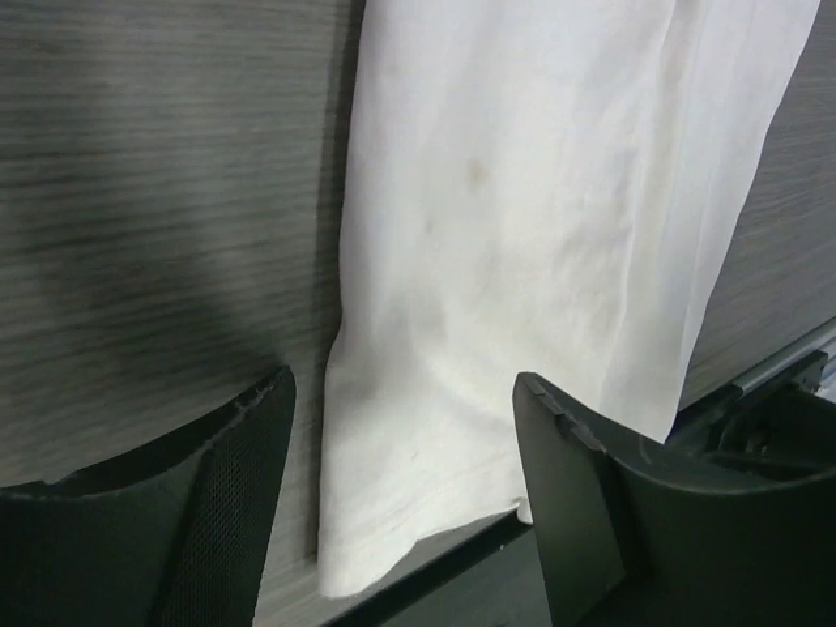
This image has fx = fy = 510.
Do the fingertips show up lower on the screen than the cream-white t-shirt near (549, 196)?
Yes

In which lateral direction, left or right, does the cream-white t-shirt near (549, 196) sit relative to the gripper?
Right

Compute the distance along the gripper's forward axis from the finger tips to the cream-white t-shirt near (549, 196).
8 cm

